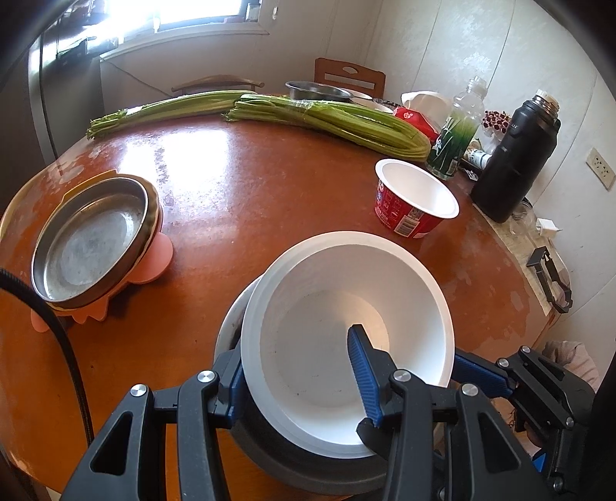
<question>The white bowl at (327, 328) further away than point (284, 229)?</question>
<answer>No.</answer>
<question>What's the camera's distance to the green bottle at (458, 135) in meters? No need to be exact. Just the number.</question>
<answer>0.31</answer>
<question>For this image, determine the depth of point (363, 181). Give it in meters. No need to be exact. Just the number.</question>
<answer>0.31</answer>
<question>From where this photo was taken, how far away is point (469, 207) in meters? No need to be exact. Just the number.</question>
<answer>0.35</answer>
